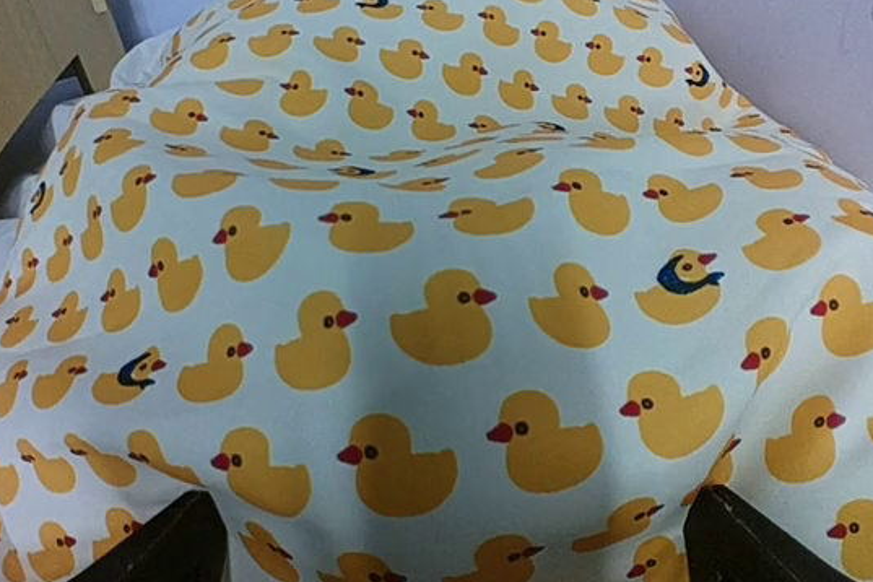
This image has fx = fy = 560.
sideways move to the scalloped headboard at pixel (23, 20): left by 260 millimeters
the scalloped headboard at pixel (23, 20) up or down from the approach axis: up
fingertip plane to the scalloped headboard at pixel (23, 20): 226 millimeters
